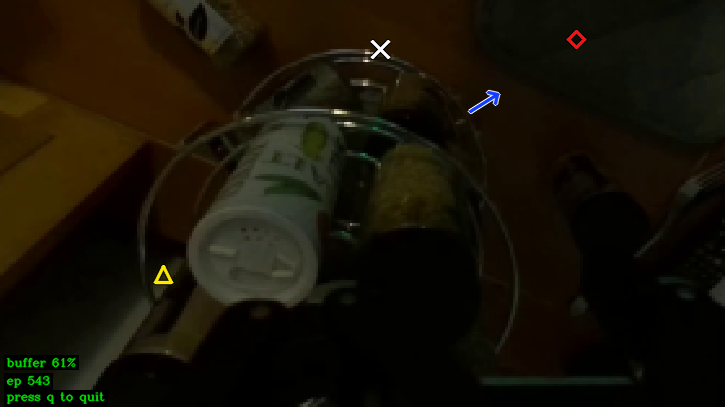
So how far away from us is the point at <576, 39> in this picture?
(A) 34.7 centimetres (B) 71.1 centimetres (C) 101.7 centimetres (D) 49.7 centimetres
A
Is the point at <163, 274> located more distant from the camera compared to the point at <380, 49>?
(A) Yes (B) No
A
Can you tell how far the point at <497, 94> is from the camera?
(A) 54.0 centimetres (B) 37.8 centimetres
B
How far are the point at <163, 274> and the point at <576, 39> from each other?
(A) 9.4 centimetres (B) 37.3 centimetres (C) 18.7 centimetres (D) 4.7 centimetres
B
